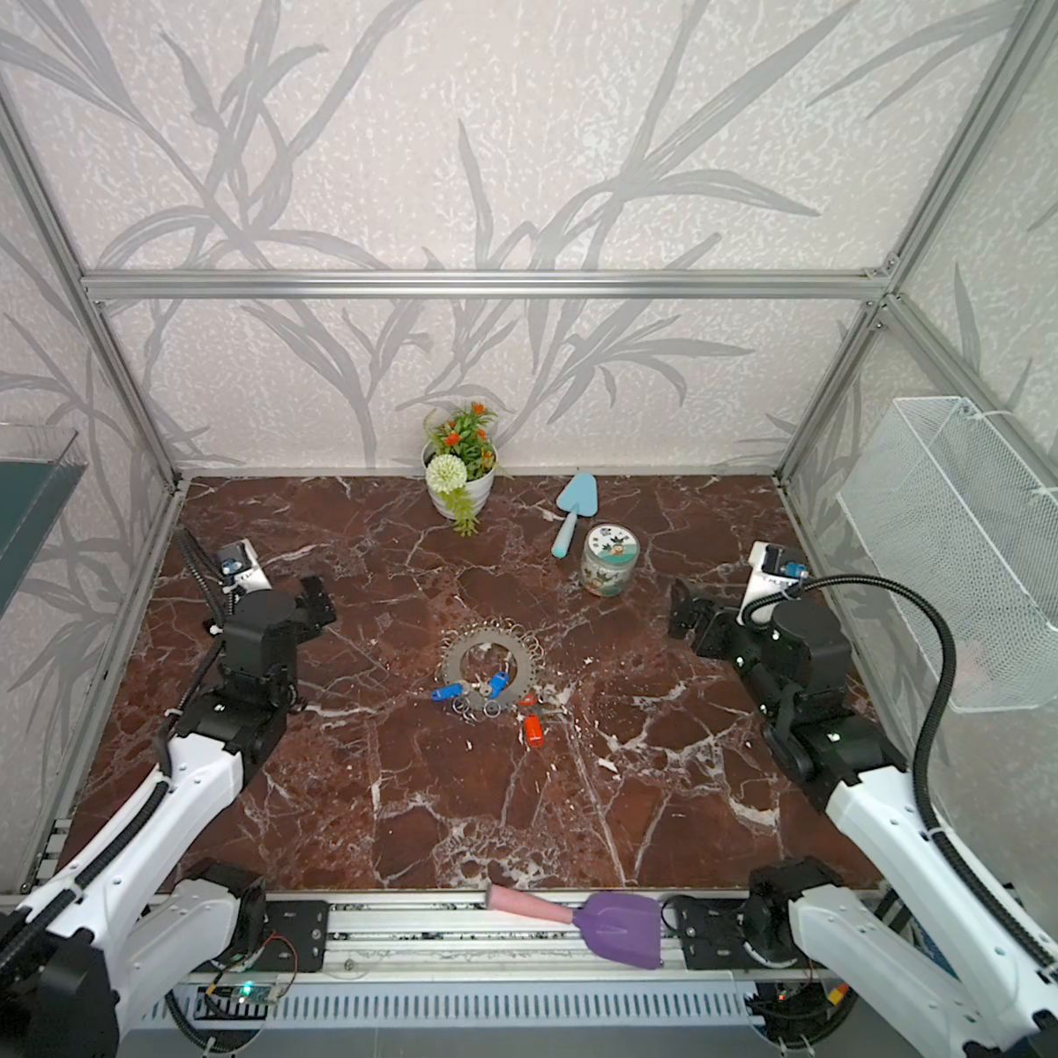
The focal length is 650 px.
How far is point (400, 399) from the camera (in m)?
1.169
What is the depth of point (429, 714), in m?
0.934
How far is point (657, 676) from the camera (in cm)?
97.8
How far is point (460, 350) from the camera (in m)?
1.091
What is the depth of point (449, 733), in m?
0.913
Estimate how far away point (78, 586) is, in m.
1.001
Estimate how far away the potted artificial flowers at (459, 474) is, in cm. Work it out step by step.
Opposite edges: (459, 413), (459, 534)
Actual span ≈ 20.4 cm
Span in the image = 534 - 413 = 121 px
Distance = focal length * actual span / span in the image = 650 * 20.4 / 121 = 109.6 cm
